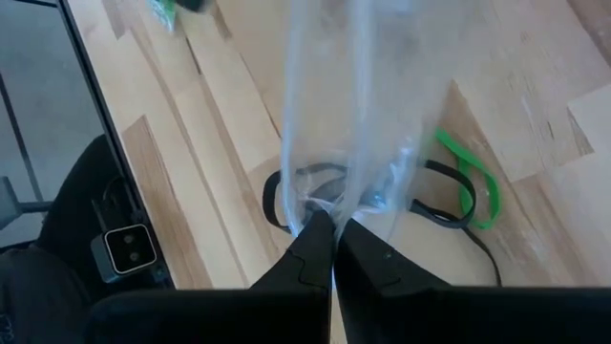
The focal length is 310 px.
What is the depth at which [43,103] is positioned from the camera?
1.877 metres

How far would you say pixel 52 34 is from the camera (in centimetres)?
179.1

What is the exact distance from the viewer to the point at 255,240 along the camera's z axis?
280mm

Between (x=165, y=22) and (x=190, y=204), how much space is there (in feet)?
0.593

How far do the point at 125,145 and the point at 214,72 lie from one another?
0.147 m

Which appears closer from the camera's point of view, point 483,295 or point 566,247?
point 483,295

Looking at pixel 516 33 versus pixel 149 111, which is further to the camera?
pixel 149 111

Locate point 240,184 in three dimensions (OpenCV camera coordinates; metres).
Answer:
(-0.057, 0.011, 0.283)

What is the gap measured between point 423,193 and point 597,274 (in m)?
0.104

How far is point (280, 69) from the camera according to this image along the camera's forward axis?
25.6 centimetres

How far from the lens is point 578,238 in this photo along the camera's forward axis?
0.180 metres

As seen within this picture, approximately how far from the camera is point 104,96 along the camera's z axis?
0.357 meters

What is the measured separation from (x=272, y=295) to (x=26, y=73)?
264.9 cm

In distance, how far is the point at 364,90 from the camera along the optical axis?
0.228 m

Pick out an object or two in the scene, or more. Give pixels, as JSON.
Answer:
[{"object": "clear bag", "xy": [353, 114]}]

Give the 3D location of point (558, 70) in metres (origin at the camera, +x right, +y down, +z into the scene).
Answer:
(0.149, -0.059, 0.178)

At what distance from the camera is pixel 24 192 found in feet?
6.712

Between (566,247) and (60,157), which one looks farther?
(60,157)
